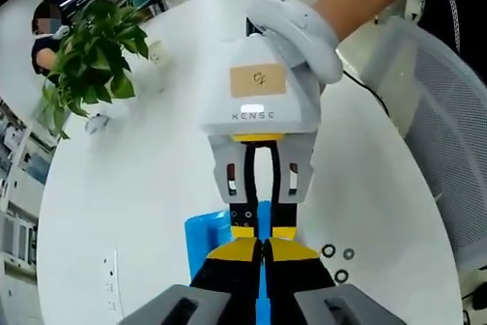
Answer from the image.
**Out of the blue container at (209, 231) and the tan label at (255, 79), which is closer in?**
The tan label.

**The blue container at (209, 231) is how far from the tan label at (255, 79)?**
About 0.26 meters.

